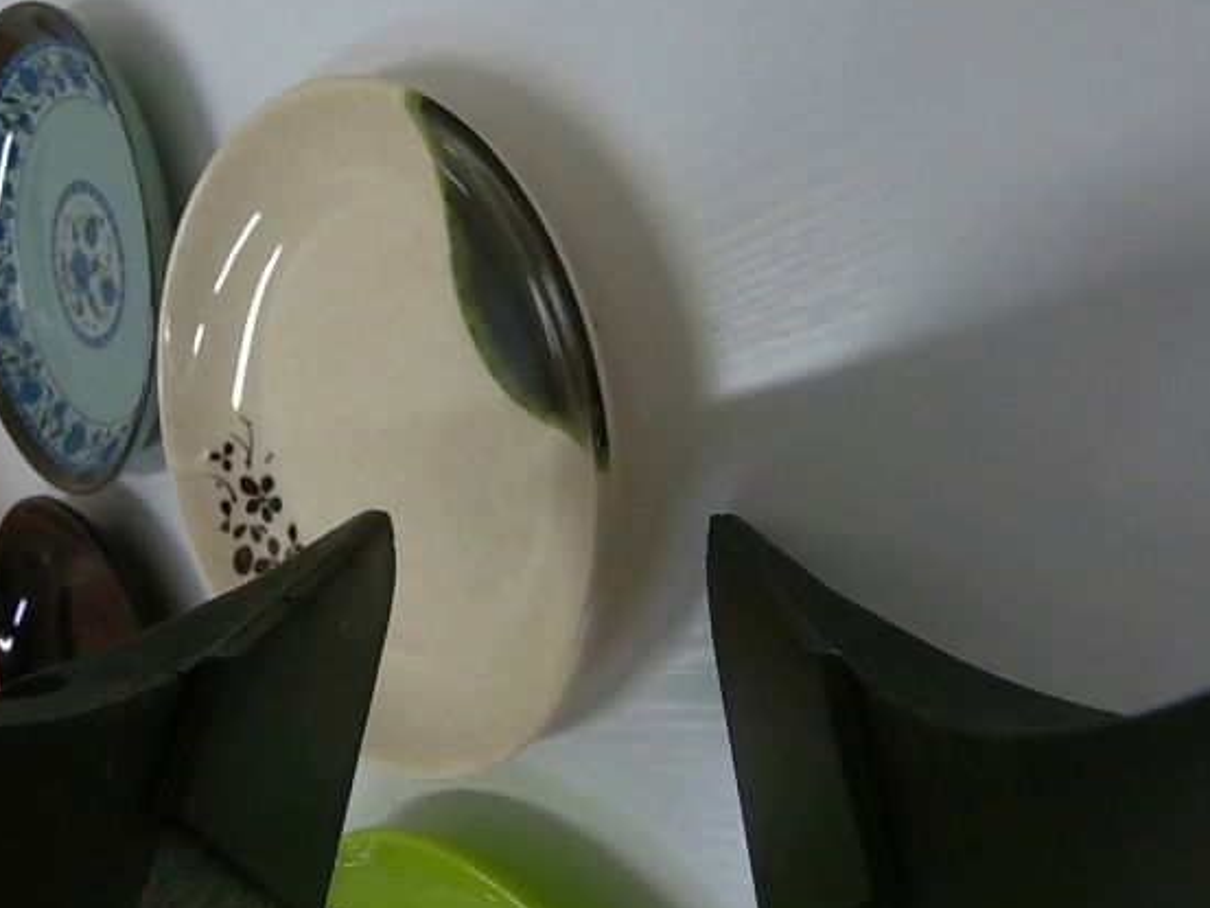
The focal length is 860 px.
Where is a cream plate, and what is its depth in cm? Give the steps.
Pixel: (375, 346)
Endpoints: (337, 79), (430, 773)
Apparent size = sqrt((430 - 337)**2 + (773 - 79)**2) = 700 px
Real size ~ 14.7 cm
Distance = focal length * real size / apparent size = 860 * 14.7 / 700 = 18.1 cm
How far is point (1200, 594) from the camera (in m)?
0.11
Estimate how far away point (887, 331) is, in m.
0.13
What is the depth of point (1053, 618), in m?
0.12
